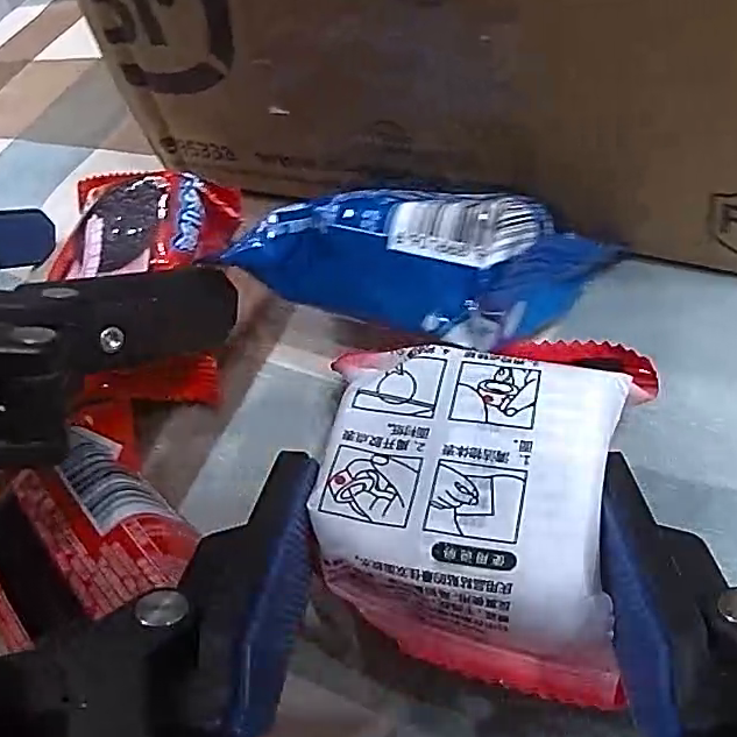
<question>Would the cardboard box near [645, 49] need to be nudged right or left to be horizontally centred in the image?</question>
<answer>left</answer>
<question>Getting the cardboard box near [645, 49] to the blue snack pack near [476, 269] means moving it which way on screen, right or left?</question>
<answer>left</answer>
<question>Compared to the cardboard box near [645, 49], is the blue snack pack near [476, 269] down or up on screen?</question>
<answer>down</answer>
<question>Is the 2 cm finger gap wide enough to fit the blue snack pack near [476, 269]?</question>
<answer>no</answer>
